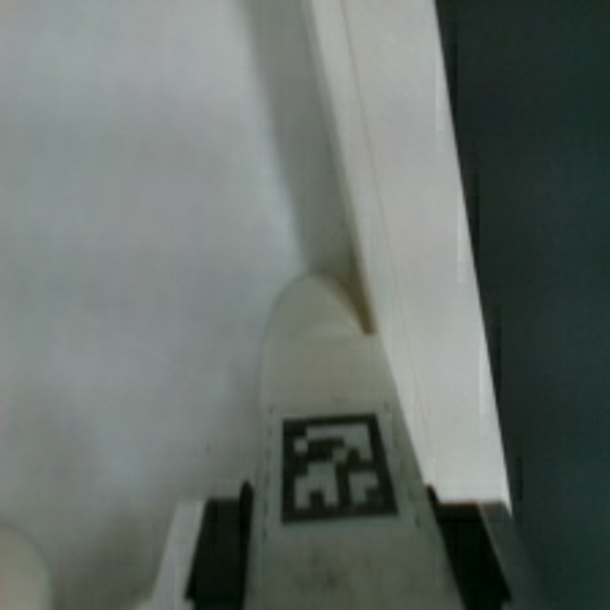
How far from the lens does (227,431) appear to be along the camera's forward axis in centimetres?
14.5

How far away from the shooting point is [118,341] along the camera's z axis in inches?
5.36

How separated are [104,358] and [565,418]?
0.163 m

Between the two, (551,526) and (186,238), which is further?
(551,526)

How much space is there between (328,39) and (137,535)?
0.112 m

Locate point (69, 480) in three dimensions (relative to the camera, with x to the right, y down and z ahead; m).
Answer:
(-0.079, 0.033, 0.142)

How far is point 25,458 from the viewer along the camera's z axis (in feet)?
0.458

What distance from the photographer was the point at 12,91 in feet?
0.394

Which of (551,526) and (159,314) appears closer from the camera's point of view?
(159,314)

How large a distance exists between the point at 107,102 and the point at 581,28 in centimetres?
14.6

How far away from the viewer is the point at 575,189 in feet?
0.480

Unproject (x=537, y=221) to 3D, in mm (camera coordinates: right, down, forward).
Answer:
(78, -15, 147)

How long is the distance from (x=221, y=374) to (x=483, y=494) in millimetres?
84

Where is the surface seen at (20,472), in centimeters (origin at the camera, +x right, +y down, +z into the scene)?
(-9.4, 3.2, 14.0)

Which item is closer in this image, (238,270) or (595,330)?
(238,270)

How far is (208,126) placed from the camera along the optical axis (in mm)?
128

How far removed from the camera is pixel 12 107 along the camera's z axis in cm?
12.1

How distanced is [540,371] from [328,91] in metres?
0.105

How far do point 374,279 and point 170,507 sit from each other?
8.5 centimetres

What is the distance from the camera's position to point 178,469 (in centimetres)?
14.5

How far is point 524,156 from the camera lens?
0.142 metres
